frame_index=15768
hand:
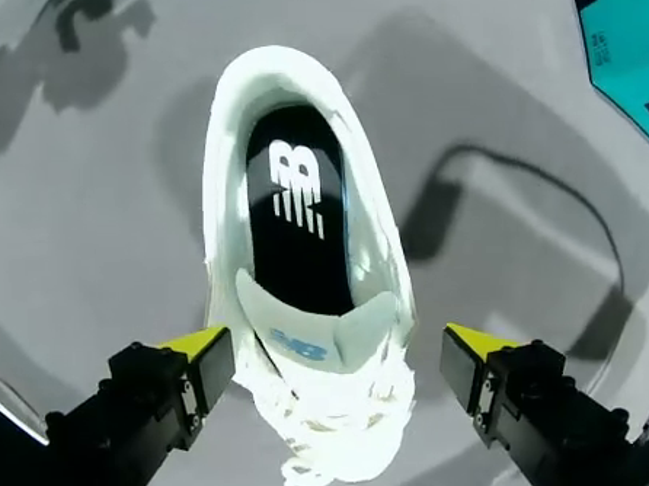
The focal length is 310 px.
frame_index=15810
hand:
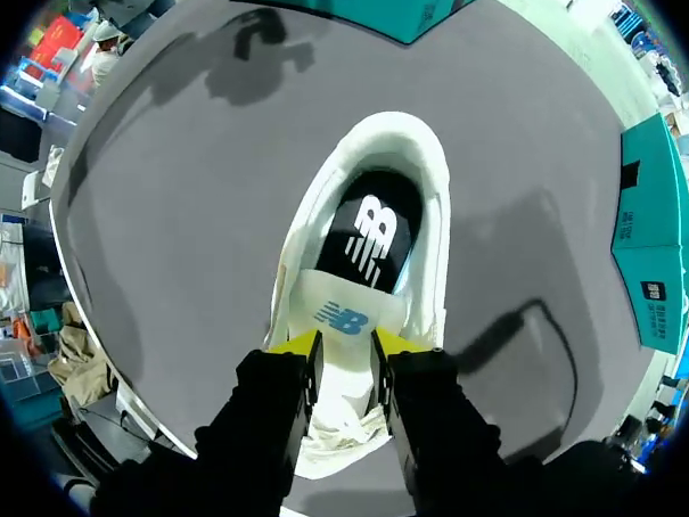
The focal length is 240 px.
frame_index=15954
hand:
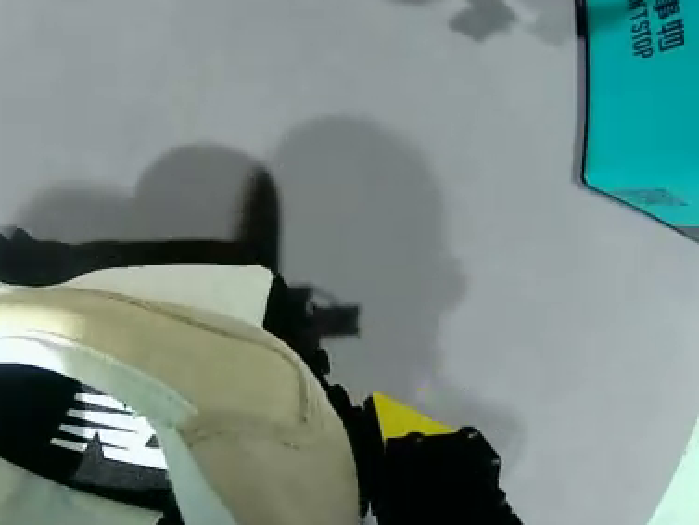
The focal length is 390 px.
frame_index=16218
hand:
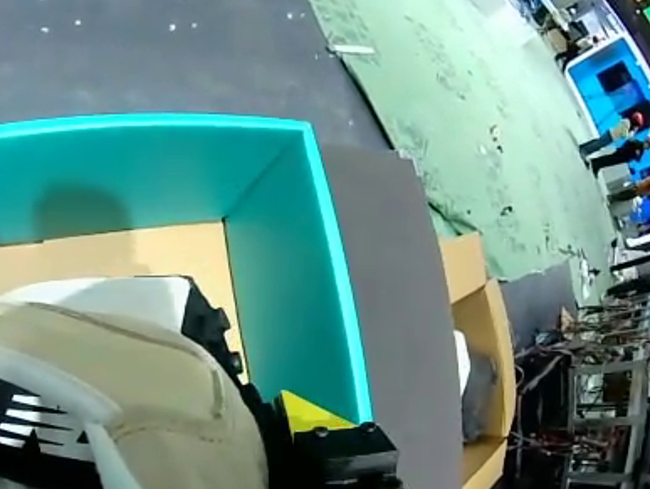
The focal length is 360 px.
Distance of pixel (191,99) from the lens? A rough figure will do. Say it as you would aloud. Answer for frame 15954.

seventeen centimetres

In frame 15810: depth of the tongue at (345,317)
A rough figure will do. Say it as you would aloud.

twelve centimetres

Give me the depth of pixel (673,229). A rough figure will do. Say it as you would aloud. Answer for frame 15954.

twenty-six centimetres

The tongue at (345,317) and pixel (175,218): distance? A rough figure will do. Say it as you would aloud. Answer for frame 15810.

twenty-two centimetres

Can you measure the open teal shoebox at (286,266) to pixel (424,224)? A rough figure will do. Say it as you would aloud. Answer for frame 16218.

twenty-eight centimetres

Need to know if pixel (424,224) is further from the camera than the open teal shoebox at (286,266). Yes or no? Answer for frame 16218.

yes

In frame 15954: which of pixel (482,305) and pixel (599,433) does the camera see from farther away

pixel (599,433)

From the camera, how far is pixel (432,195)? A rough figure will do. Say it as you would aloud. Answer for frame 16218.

one hundred seventy-five centimetres

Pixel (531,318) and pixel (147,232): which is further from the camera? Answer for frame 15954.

pixel (531,318)

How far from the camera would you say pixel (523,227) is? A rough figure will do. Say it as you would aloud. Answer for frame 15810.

nineteen centimetres

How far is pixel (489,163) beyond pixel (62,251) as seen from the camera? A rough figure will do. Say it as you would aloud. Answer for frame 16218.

two hundred six centimetres

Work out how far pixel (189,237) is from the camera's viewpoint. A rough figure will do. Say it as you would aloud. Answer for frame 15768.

twenty-one centimetres

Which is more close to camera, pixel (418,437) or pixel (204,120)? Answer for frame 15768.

pixel (204,120)

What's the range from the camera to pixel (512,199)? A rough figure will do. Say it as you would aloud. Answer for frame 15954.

twenty-two centimetres

